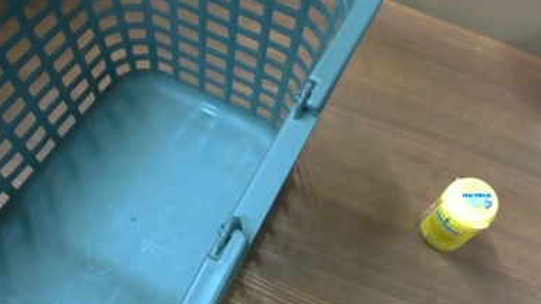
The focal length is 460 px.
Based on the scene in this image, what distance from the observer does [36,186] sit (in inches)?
19.57

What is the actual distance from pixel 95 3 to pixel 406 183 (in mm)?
411

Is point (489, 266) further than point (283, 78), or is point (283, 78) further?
point (489, 266)

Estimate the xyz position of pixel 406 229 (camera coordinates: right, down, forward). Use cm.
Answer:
(16.5, 9.4, 54.6)

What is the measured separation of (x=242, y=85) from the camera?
0.536 metres

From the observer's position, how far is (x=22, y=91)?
443 millimetres

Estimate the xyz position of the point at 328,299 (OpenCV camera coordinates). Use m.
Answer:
(0.064, 0.162, 0.496)

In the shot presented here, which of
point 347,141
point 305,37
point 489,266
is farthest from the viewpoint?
point 347,141

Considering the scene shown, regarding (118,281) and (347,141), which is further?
(347,141)

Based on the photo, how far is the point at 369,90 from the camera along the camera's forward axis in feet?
2.148

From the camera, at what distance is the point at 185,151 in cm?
54.3

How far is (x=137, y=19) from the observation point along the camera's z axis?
0.518m

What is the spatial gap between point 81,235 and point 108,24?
0.226 metres

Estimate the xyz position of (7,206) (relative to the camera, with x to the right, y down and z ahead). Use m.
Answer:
(-0.267, 0.056, 0.476)

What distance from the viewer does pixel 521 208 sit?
0.574 meters

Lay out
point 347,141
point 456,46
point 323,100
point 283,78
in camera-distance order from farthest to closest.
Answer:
1. point 456,46
2. point 347,141
3. point 283,78
4. point 323,100

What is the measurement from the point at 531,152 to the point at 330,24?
0.398 metres

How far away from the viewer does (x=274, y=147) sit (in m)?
0.269

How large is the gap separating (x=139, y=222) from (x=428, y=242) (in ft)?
1.091

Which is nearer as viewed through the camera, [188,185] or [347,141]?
[188,185]

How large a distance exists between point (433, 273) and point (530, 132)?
27.3cm

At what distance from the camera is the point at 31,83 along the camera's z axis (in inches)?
17.72

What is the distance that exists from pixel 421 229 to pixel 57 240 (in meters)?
0.407
